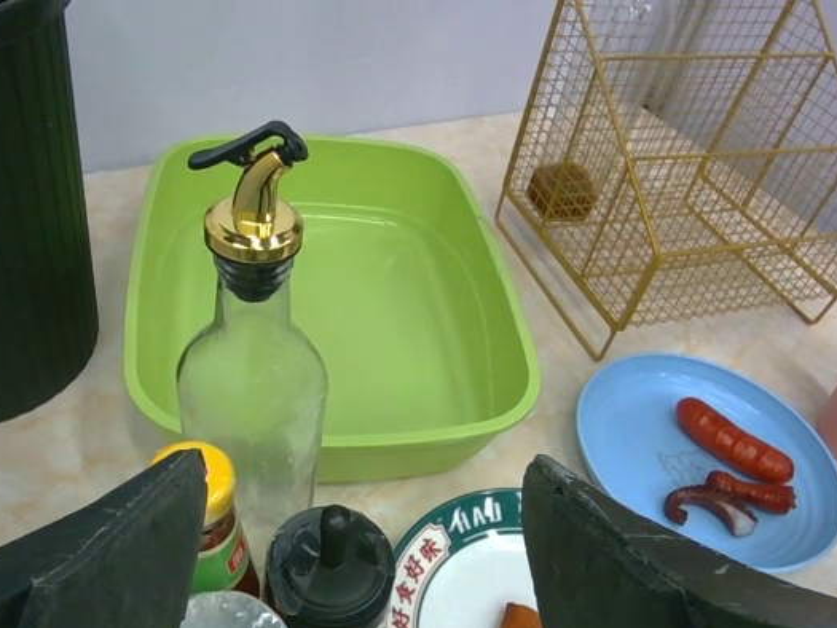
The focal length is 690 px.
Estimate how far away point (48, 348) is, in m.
0.474
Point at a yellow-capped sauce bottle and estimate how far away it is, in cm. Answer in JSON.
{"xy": [225, 573], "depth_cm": 28.0}
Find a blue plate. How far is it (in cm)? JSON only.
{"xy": [643, 461], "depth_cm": 52.4}
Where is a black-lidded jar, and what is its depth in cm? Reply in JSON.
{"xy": [329, 558], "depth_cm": 31.6}
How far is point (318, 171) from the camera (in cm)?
66.2
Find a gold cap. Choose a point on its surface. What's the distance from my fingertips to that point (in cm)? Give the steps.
Where the fingertips would meet: pixel (357, 472), depth ~ 14.9 cm
Gold cap: pixel (254, 223), depth ~ 24.1 cm
Ahead = object depth - fingertip depth = 24.1 - 14.9 = 9.2 cm
Right of the fingertips ~ -3.6 cm
Down from the fingertips ~ -7.5 cm
Straight-line distance = sqrt(ahead**2 + right**2 + down**2) = sqrt(9.2**2 + (-3.6)**2 + (-7.5)**2) = 12.4 cm
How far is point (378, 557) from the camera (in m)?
0.328
